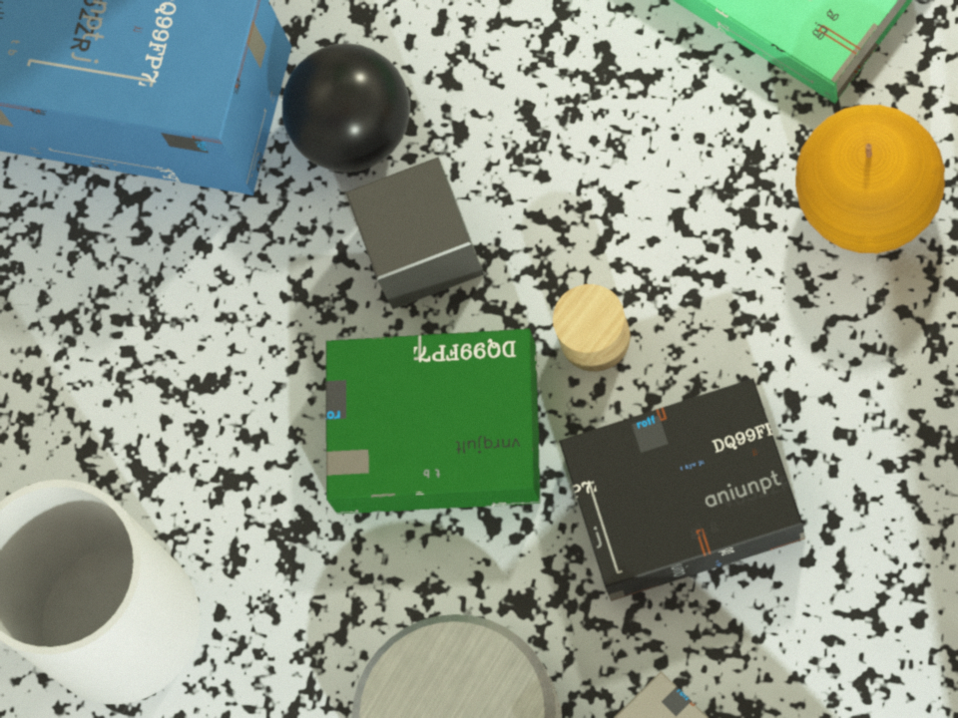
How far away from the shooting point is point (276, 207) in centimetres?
138.1

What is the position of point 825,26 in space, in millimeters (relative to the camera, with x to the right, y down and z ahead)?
(152, -146, 1347)

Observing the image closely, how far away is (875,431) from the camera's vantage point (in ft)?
4.312

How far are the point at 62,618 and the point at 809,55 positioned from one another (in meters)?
0.407

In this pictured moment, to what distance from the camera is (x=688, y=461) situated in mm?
1292

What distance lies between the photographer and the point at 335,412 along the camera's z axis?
132.1cm

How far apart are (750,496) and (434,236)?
0.176 meters

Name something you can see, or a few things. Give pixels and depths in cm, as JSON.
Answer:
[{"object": "block", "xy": [414, 233], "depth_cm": 132.2}, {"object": "box", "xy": [432, 422], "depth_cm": 131.4}]

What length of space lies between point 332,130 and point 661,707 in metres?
0.294

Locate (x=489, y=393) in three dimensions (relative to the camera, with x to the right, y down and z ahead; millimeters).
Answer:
(4, 15, 1314)

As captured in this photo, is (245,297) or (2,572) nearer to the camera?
(2,572)

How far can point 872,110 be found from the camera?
4.277 feet

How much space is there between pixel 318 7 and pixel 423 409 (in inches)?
8.27

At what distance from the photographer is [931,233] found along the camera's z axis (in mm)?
1337

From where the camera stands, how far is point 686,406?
1300mm

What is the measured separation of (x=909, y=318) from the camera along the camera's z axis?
1327 mm
